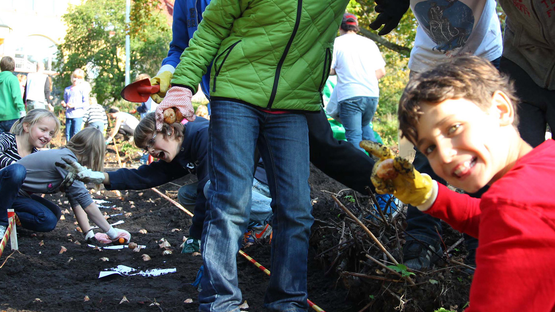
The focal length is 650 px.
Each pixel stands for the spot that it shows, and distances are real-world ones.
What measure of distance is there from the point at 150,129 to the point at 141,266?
90cm

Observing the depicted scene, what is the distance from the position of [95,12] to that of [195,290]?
21321mm

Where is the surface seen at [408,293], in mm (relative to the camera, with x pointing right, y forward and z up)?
(563, 2779, -585)

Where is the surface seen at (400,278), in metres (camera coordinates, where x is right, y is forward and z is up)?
(0.54, 2.86, -0.54)

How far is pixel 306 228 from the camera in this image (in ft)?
9.43

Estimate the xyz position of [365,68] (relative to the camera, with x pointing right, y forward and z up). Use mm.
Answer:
(981, 7135, 978)

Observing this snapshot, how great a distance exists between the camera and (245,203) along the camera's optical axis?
112 inches

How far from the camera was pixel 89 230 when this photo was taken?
17.2 feet

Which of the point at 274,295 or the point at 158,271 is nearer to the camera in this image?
the point at 274,295

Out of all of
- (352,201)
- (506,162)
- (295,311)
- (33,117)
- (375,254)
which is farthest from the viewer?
(33,117)

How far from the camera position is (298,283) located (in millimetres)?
2834

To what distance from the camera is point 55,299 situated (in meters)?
3.49

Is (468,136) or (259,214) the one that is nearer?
(468,136)

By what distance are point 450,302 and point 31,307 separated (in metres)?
2.02

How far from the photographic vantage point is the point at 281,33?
281cm

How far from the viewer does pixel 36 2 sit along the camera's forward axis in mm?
36278

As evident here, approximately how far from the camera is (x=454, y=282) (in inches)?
109

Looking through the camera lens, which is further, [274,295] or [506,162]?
[274,295]

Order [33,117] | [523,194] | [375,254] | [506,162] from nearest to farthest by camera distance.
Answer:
1. [523,194]
2. [506,162]
3. [375,254]
4. [33,117]

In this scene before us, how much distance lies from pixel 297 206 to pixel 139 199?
17.0 feet

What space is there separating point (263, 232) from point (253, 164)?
1.67m

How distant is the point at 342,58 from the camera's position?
7.09m

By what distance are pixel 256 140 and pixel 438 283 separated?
3.31 feet
